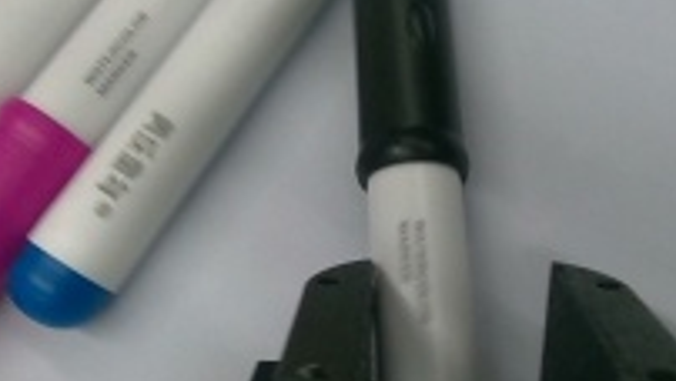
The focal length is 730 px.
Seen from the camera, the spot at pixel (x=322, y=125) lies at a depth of 12.8cm.
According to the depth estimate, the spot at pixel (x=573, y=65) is 12.7cm from the camera.
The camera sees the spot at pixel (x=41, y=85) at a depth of 12.2cm.
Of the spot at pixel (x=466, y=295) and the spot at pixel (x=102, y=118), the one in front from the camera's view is the spot at pixel (x=466, y=295).
